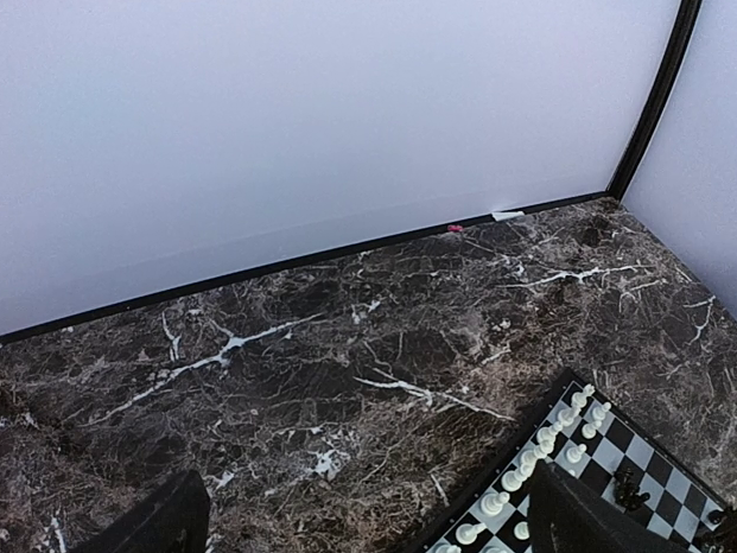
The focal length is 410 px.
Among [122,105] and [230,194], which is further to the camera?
[230,194]

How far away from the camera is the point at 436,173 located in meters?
0.55

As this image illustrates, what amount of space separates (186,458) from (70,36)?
390mm

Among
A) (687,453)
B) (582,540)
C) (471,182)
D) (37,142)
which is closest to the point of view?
(582,540)

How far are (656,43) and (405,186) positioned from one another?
56.9 cm

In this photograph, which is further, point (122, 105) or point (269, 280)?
point (269, 280)

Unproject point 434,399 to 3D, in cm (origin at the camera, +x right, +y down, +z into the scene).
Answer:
(6.7, 12.2, 39.1)

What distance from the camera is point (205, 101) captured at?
34.6 cm

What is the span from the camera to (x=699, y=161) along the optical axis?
0.58 m

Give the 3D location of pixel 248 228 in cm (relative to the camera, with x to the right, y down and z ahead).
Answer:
(-14.4, -5.8, 47.3)

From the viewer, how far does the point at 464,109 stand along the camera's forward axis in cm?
48.6

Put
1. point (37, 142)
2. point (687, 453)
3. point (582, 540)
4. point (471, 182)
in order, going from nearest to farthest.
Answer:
point (582, 540)
point (37, 142)
point (687, 453)
point (471, 182)

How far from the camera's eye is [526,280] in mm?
524

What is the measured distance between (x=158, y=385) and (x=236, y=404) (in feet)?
0.29

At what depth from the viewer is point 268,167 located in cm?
43.1

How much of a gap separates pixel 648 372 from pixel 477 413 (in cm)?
25.5

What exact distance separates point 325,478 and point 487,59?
0.50m

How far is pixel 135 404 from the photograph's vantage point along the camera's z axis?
1.139 feet

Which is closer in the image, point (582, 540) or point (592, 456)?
point (582, 540)

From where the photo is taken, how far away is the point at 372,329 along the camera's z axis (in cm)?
44.5

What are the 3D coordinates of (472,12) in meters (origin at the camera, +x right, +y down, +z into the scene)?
(0.121, -0.302, 0.390)

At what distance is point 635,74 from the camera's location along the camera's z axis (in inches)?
22.22

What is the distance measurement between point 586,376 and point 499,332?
120mm
